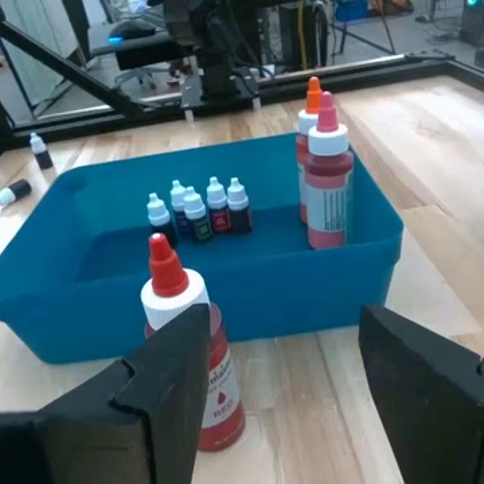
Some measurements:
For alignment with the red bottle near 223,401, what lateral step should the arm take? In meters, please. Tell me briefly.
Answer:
Best guess: 0.019m left.
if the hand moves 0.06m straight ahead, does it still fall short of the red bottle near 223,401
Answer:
Yes.
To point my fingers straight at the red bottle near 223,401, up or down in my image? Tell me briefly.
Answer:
Shift down.
